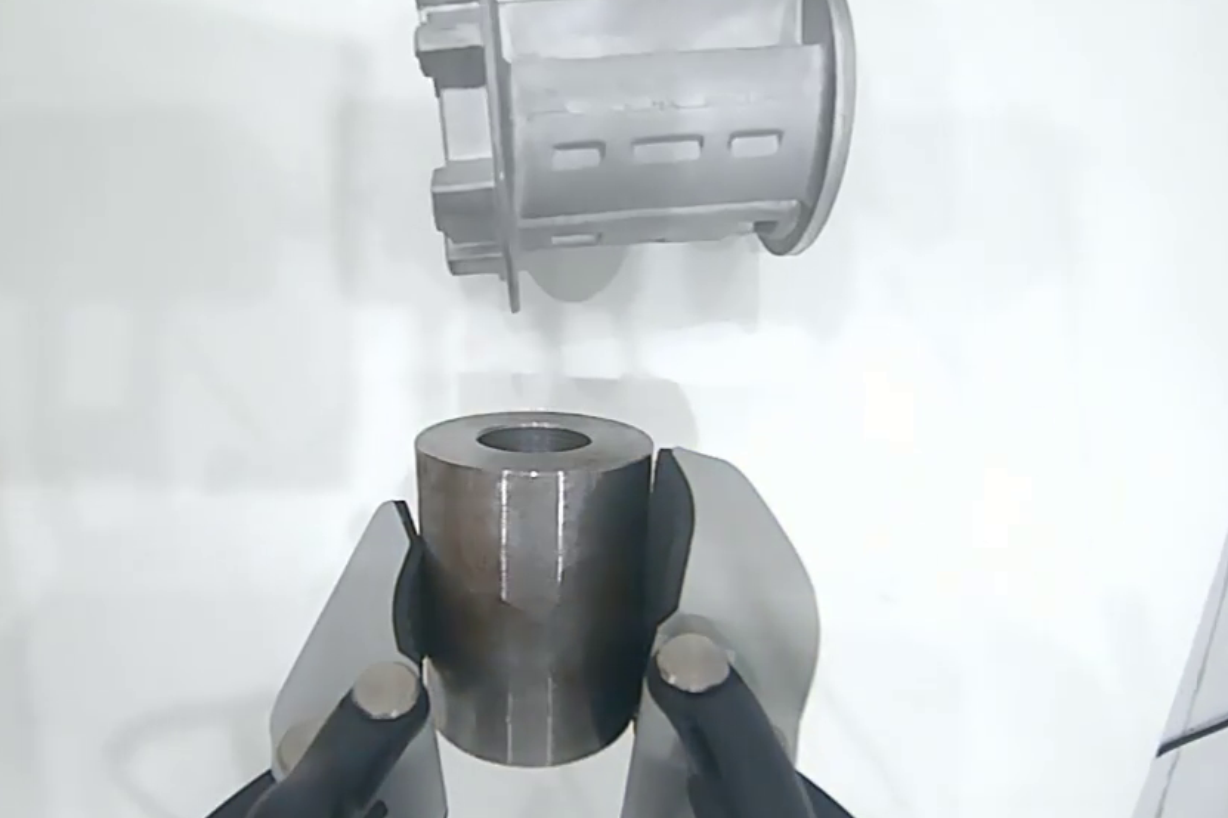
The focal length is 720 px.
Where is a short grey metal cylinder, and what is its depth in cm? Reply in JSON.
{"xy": [532, 507], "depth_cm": 10.0}
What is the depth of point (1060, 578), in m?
0.163
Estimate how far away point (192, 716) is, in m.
0.193
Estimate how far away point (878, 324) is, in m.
0.157
